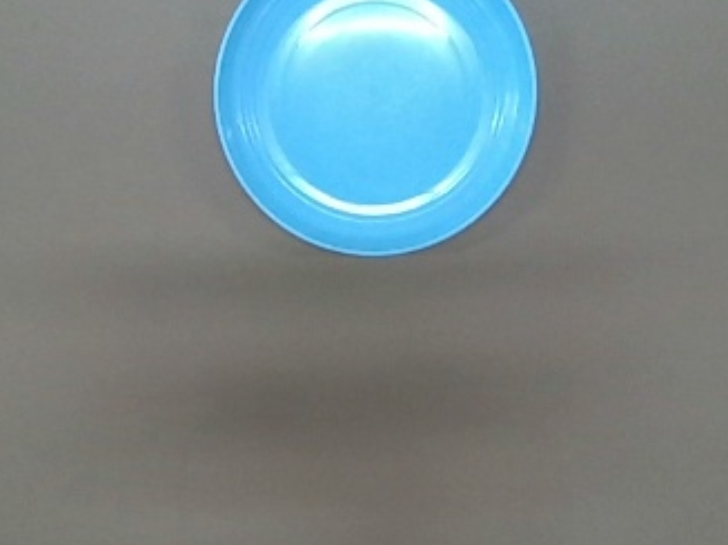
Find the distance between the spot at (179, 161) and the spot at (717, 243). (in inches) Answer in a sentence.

Taking depth into account, the spot at (179, 161) and the spot at (717, 243) are 14.0 in apart.

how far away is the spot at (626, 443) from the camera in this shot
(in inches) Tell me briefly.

The spot at (626, 443) is at a depth of 23.8 in.

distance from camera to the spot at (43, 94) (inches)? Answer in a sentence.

Looking through the camera, the spot at (43, 94) is about 21.6 in away.

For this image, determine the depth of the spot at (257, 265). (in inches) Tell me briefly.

The spot at (257, 265) sits 22.7 in from the camera.

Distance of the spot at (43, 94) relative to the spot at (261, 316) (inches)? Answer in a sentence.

A straight line from the spot at (261, 316) to the spot at (43, 94) would be 8.0 in long.

